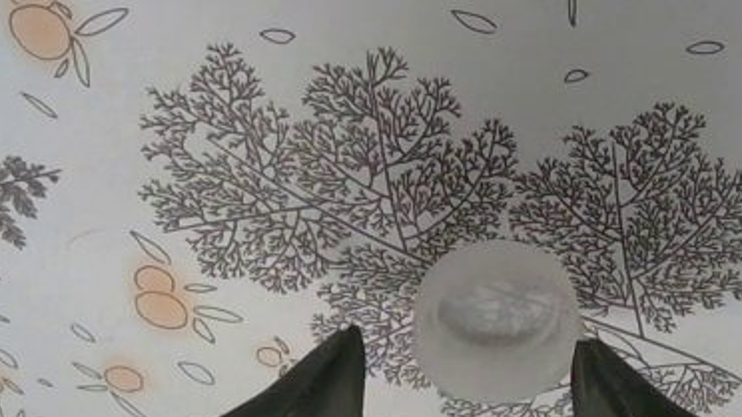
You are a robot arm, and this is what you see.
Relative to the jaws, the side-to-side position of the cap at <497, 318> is 0.6 cm right.
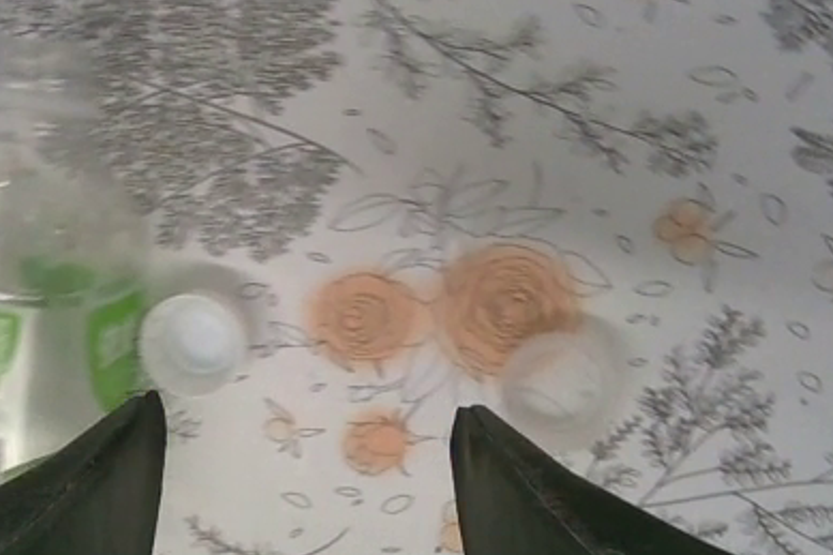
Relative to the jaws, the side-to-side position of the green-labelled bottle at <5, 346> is 7.4 cm left.
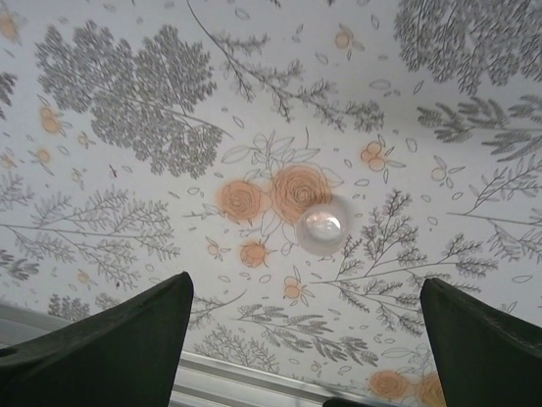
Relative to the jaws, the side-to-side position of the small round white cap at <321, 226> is 0.9 cm right.
